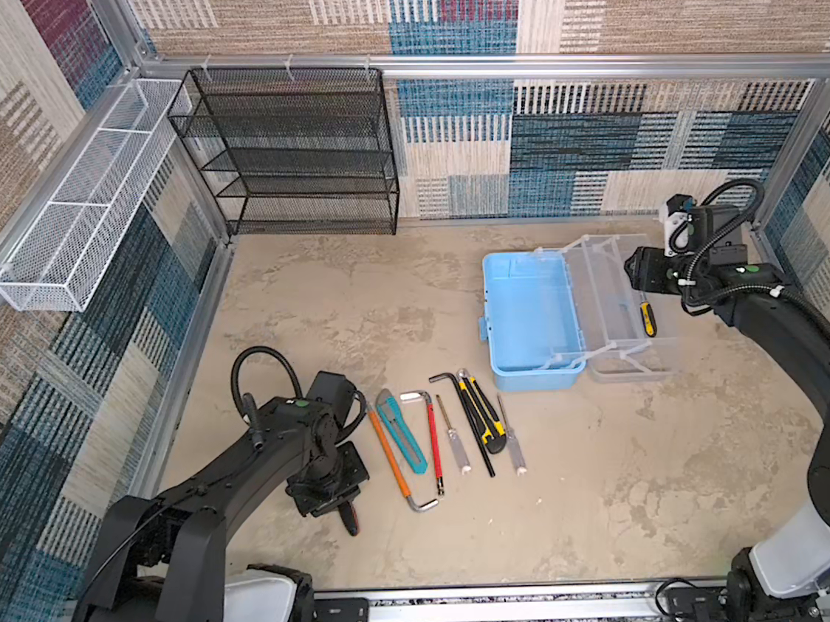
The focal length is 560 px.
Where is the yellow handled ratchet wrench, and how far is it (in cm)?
(648, 315), 92.2 cm
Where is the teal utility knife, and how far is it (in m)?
(395, 420), 0.932 m
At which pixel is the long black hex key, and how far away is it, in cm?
(445, 375), 99.2 cm
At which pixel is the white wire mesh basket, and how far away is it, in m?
(134, 139), 0.898 m
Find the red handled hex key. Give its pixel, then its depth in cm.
(429, 406), 95.1 cm
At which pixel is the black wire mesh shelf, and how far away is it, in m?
(283, 151), 1.124 m
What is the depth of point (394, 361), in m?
1.02
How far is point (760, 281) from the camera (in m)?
0.64
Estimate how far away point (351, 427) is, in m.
0.78
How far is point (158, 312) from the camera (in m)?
1.02
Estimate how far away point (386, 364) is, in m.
1.02
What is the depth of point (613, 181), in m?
1.21
